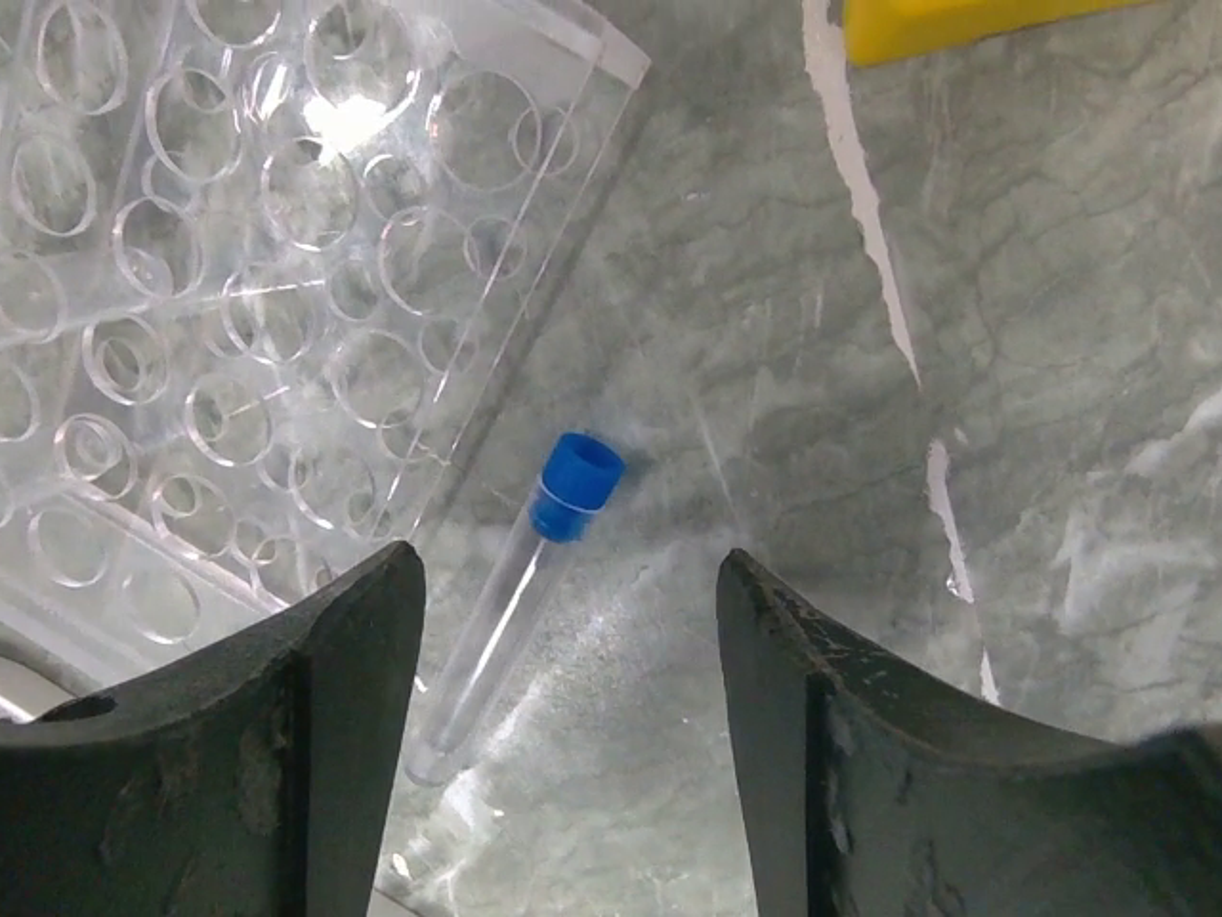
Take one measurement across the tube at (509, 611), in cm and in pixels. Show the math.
Real span: about 1.3 cm
Endpoints: (480, 596), (535, 626)
Apparent span = sqrt((535 - 480)^2 + (626 - 596)^2) = 63 px
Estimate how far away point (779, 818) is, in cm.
9.9
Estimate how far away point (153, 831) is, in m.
0.06
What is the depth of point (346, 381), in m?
0.15
